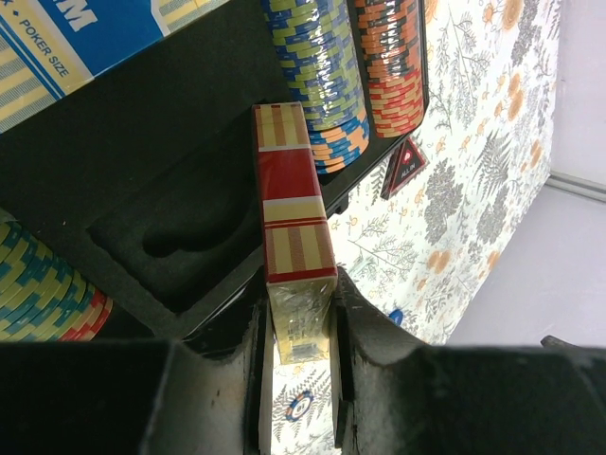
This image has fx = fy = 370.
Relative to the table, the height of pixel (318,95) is 0.063m.
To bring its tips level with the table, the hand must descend 0.103m.
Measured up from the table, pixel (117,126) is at 0.053m.
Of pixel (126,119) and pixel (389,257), pixel (389,257) is lower.
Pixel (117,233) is 0.049m above the table.
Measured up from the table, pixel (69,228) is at 0.053m.
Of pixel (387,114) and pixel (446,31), pixel (387,114) is higher.
